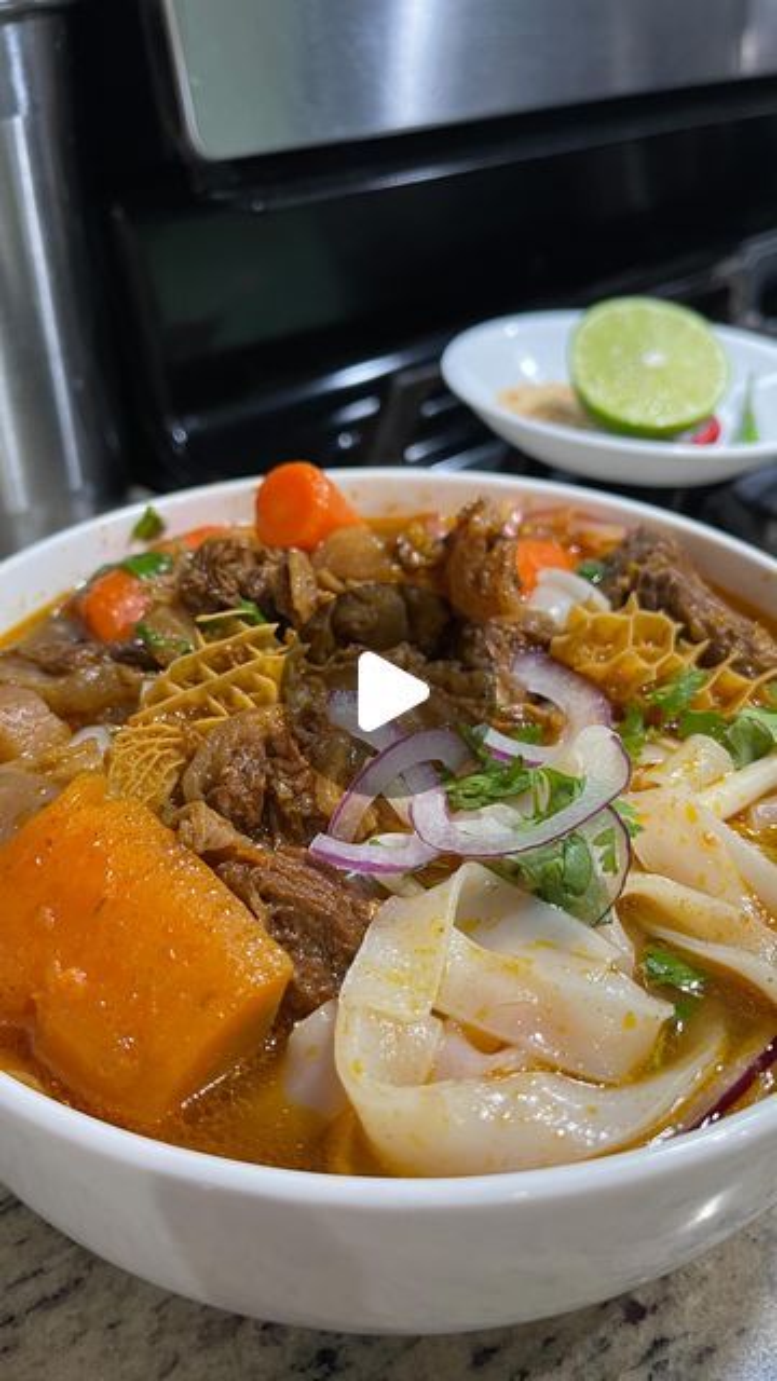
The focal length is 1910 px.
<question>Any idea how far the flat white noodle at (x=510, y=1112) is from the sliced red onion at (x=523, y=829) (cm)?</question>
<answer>7 cm</answer>
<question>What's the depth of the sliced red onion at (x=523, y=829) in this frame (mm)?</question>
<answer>402 mm</answer>
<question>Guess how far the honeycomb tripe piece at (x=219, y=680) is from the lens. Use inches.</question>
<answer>19 in</answer>
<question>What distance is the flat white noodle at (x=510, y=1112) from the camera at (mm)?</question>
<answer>359 mm</answer>
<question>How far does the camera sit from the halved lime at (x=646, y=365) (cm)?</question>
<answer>67 cm</answer>
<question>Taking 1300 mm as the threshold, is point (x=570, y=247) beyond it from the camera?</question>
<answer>no</answer>
